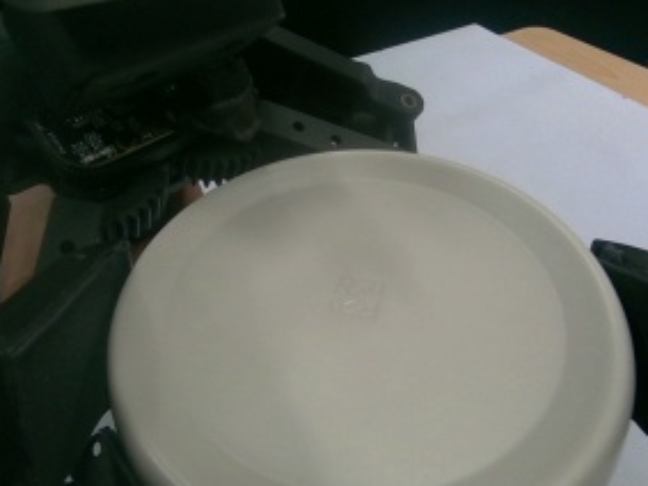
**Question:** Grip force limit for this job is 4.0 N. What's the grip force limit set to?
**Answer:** The grip force limit is set to 4.0 N.

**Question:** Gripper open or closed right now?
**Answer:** Open, with the jaws apart

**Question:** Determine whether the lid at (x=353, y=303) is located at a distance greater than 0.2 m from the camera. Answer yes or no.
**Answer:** No

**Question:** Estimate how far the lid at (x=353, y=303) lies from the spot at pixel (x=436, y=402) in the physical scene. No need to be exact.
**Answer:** About 0.02 m

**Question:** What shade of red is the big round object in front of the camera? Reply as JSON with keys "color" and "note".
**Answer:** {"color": "off-white", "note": "The round object isn't red, it's a pale off-white or beige."}

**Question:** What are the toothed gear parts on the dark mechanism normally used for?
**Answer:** Gears are normally used to pass motion and torque from one moving part to another.

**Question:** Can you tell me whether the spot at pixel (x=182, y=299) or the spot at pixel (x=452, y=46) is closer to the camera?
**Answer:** The spot at pixel (x=182, y=299)

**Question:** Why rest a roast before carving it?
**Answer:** Resting lets the juices settle back into the meat so less runs out when you cut it.

